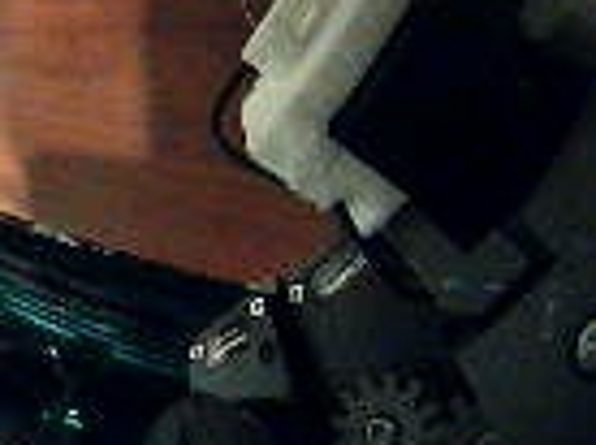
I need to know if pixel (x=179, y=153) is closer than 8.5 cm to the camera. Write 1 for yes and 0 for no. 0
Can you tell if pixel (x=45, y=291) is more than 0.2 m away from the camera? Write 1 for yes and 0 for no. 1
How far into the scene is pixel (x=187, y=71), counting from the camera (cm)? approx. 10.7 cm
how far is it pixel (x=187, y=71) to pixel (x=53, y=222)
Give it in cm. approx. 12.8 cm
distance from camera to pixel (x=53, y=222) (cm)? approx. 15.7 cm
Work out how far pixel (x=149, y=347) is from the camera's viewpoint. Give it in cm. approx. 32.6 cm
